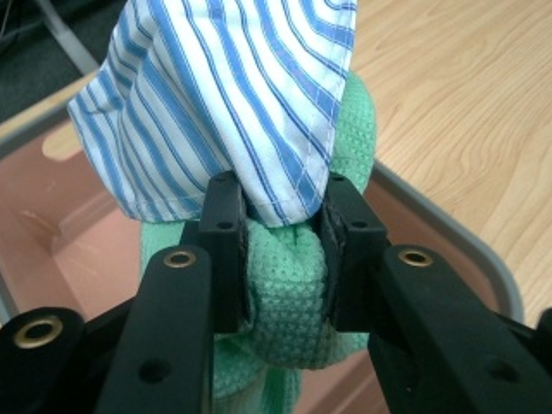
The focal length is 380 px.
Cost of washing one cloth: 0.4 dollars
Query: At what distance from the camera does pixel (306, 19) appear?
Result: The depth is 0.119 m.
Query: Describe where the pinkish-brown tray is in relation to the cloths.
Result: The pinkish-brown tray is beneath the cloths.
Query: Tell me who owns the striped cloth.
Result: I can't tell from the photo who owns the striped cloth.
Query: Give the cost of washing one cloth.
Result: 0.4 dollars
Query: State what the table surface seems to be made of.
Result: It seems to be made of wood or a wood-look laminate.
